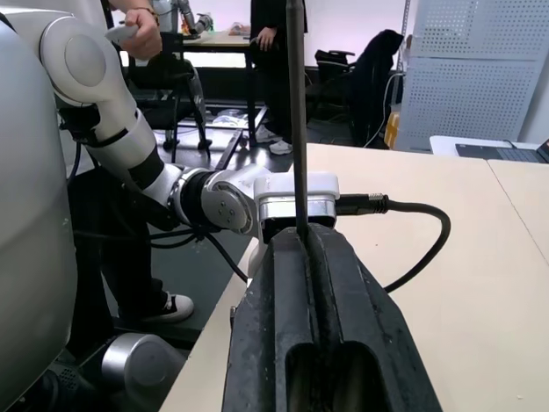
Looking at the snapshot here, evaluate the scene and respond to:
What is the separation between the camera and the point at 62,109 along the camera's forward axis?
0.295 m

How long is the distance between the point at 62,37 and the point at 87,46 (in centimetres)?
1.8

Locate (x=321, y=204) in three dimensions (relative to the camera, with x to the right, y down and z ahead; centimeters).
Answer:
(2.6, -0.1, 18.8)

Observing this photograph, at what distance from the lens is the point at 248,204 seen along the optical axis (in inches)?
11.92

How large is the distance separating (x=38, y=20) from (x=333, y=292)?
0.991 feet

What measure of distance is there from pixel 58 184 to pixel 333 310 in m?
0.291

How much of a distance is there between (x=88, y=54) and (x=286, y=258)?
28.3 centimetres

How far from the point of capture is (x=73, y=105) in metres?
0.289

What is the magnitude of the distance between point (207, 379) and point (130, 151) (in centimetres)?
23.3

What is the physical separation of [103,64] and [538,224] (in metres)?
0.611

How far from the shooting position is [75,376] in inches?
15.37

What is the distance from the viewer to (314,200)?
188 millimetres

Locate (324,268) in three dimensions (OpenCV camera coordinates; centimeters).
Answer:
(1.0, 1.3, 7.3)

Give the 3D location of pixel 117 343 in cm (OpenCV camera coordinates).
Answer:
(-20.8, 18.2, 44.9)

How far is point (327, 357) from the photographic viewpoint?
0.061 m

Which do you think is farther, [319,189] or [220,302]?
[220,302]

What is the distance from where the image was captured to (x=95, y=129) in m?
0.306

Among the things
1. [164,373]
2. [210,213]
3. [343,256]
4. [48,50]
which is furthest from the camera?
[164,373]

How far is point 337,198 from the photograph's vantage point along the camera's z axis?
7.72 inches

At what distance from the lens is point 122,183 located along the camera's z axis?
37.9 centimetres

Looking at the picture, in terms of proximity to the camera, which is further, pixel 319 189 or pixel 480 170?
pixel 480 170

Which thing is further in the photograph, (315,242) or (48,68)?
(48,68)

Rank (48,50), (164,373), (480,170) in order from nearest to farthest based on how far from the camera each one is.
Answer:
(48,50)
(164,373)
(480,170)
